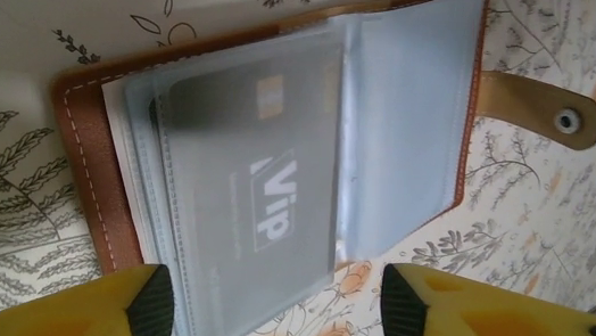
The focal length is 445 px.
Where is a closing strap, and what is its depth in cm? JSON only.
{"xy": [538, 109], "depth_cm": 17.6}
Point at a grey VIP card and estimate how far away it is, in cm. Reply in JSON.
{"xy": [255, 177], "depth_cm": 12.2}
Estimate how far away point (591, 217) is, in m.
0.403
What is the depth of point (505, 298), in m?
0.072
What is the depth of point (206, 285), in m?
0.125
